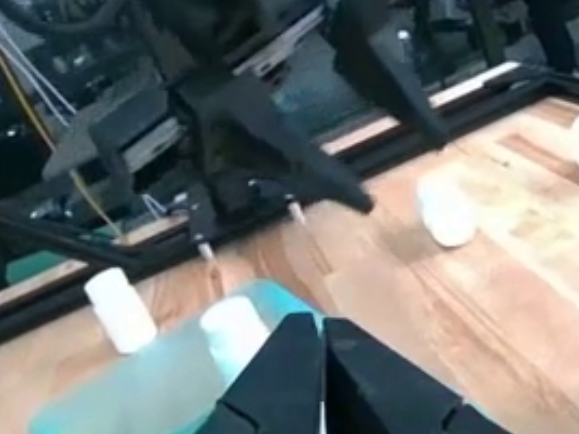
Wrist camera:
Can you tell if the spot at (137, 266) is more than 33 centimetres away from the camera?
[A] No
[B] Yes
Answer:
B
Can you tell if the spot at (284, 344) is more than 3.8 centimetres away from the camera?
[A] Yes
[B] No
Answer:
A
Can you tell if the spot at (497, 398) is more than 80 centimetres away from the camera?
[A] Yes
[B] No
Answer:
B
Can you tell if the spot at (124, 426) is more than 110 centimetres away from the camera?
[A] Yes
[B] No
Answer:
B
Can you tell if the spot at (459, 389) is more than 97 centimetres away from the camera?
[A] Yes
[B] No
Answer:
B
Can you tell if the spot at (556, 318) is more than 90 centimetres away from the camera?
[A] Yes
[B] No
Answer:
B
